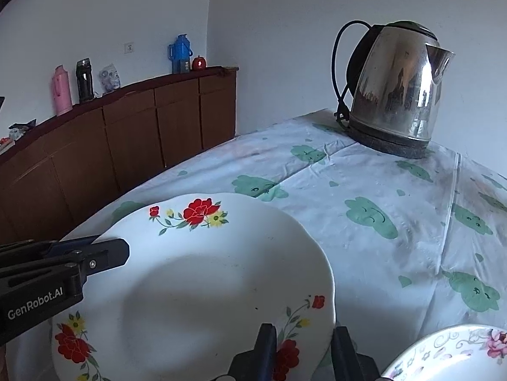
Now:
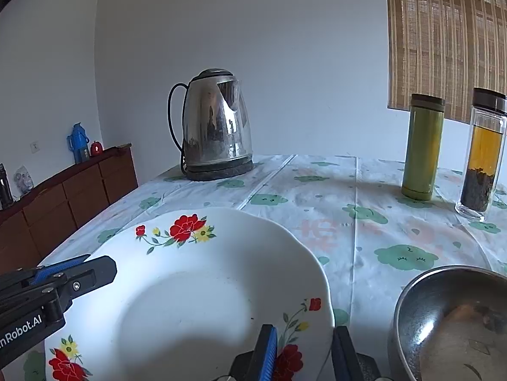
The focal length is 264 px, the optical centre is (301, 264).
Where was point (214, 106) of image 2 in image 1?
[409, 68]
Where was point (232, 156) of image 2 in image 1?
[413, 134]
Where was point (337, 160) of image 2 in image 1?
[504, 182]
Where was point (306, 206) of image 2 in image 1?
out of view
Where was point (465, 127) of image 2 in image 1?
out of view
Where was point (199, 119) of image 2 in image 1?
[387, 76]
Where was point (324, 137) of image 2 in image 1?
[449, 128]
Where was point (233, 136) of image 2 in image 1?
[421, 111]
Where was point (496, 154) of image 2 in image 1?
out of view
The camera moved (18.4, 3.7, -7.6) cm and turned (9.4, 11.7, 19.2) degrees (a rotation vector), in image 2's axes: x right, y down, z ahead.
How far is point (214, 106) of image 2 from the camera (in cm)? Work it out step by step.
Match in image 1: (409, 68)
Lens distortion: too large to triangulate
Estimated depth ≈ 45.0 cm
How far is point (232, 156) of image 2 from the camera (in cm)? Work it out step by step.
Match in image 1: (413, 134)
Lens distortion: too large to triangulate
Estimated depth ≈ 51.2 cm
